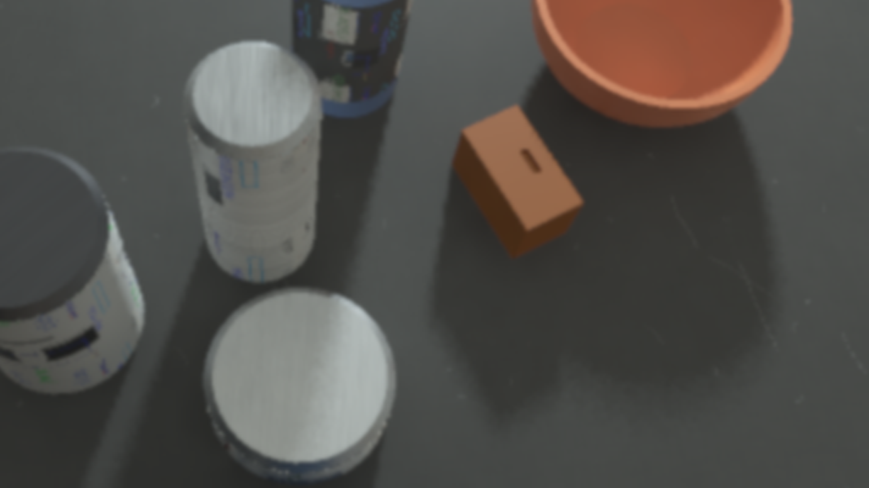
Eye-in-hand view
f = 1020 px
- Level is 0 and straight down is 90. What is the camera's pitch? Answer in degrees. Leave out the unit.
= 65
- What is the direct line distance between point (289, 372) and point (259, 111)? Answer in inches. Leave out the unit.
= 4.9
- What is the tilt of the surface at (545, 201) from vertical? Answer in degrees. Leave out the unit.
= 90
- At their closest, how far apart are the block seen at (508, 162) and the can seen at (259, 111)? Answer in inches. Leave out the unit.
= 3.2
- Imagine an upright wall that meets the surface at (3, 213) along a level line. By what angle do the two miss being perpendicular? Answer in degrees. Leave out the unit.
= 0
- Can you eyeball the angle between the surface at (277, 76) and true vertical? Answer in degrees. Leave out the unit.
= 90
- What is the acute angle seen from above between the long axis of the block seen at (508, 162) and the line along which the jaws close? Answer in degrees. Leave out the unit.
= 63
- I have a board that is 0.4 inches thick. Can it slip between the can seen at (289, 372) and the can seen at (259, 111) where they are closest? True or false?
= true
